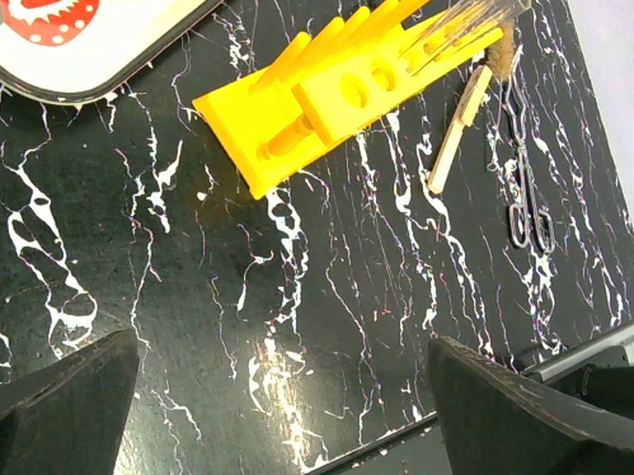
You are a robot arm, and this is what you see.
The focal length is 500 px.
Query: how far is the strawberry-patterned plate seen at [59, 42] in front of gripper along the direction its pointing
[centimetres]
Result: 21.2 centimetres
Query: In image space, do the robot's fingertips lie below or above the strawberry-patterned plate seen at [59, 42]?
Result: below
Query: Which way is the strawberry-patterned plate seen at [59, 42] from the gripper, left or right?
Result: left
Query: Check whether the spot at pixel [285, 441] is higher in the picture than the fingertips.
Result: no
